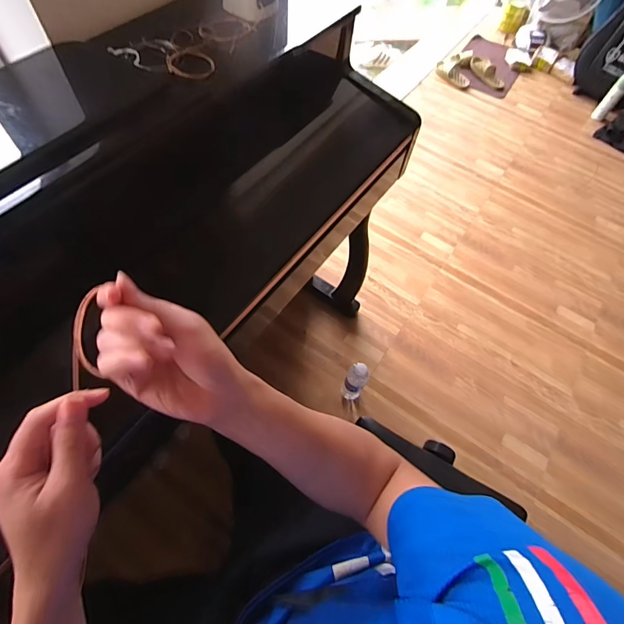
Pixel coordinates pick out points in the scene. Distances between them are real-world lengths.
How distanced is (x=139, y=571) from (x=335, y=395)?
0.734 m

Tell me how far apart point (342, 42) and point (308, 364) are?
0.905 m

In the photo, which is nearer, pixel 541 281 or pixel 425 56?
pixel 541 281

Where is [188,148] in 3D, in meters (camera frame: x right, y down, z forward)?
(-0.182, -0.241, 0.549)

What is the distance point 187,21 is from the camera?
0.576 metres

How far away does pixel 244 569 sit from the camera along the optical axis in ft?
1.611

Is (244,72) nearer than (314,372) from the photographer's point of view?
Yes

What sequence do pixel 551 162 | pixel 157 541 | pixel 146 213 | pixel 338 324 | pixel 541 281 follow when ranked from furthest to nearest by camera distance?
1. pixel 551 162
2. pixel 541 281
3. pixel 338 324
4. pixel 157 541
5. pixel 146 213

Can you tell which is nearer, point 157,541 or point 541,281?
point 157,541

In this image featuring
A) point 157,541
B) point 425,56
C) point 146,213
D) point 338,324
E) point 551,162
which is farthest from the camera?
point 425,56

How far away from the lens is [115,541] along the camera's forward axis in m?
1.044

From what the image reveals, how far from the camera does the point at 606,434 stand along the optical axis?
1.211 meters

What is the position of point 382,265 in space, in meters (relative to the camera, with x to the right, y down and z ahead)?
(0.280, -0.185, 1.491)

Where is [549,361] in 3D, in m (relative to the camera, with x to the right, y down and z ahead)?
(0.839, 0.175, 1.322)

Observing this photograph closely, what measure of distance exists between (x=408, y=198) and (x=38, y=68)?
1.428m

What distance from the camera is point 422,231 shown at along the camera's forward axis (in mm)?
1626

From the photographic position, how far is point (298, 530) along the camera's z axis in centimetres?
50.3

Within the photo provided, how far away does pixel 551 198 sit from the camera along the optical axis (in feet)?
5.951

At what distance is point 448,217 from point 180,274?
4.631 feet

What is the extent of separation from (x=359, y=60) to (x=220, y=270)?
2.210 metres

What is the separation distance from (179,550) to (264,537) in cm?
75.7

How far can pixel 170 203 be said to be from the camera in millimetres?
557

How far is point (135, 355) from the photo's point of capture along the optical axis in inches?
9.96
